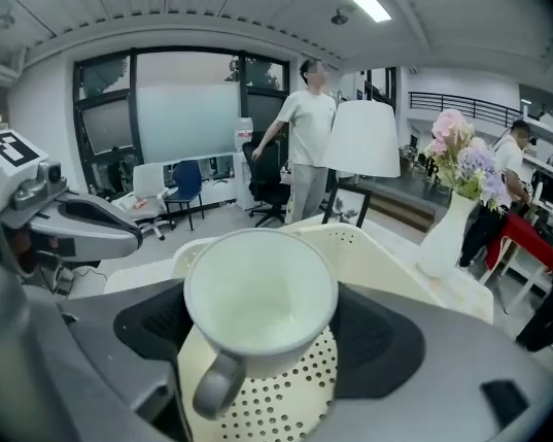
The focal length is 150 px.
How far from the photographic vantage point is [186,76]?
59.37 inches

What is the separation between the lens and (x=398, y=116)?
4.11 metres

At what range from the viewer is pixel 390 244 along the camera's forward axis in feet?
1.33

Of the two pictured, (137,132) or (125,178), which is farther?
(125,178)

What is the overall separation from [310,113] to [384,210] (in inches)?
85.38

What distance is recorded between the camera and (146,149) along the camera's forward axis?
167.0 cm

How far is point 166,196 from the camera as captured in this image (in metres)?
1.63

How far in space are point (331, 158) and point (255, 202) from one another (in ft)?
6.53

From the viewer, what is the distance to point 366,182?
3022 millimetres

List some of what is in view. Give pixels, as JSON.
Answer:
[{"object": "cup", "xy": [258, 292]}]

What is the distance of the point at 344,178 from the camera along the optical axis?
123.31 inches

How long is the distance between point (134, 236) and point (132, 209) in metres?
2.00

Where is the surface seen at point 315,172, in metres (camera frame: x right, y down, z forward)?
(0.349, -0.422, 1.316)

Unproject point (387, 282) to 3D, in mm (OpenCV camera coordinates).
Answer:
(138, 78, 168)

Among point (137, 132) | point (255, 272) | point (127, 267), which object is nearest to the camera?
point (255, 272)

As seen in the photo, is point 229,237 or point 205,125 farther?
point 205,125

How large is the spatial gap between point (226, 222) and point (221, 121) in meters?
1.64

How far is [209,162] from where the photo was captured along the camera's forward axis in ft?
7.81
